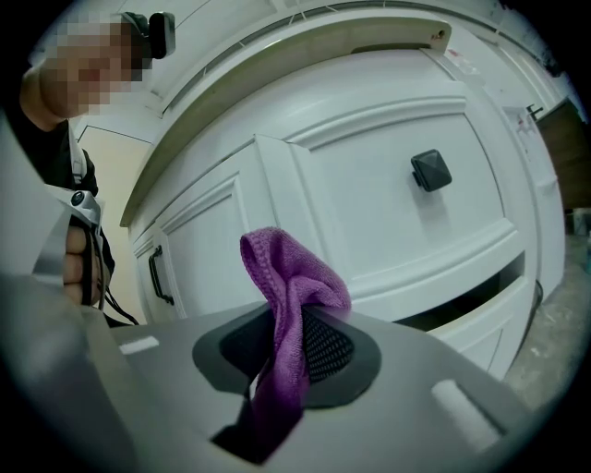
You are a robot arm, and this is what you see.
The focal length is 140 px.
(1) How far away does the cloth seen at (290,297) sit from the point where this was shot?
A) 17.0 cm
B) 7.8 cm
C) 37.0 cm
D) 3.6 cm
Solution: B)
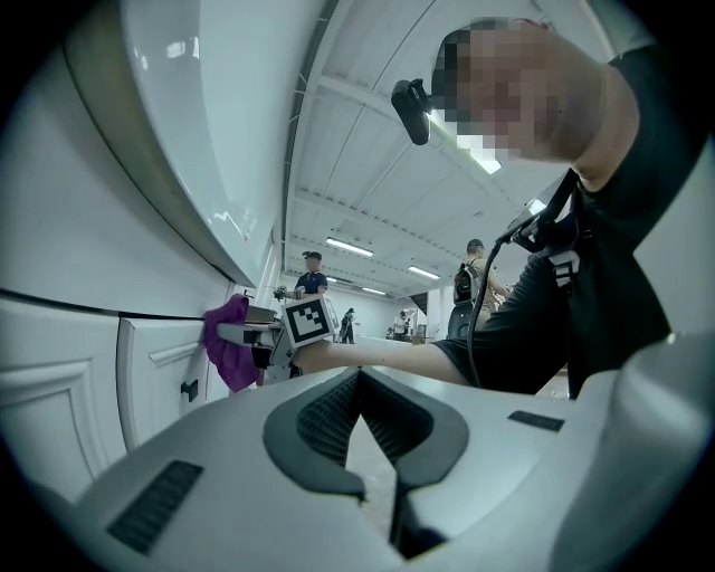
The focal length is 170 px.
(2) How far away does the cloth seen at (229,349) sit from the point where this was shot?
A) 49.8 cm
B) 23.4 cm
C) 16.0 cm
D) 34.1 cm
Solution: B)
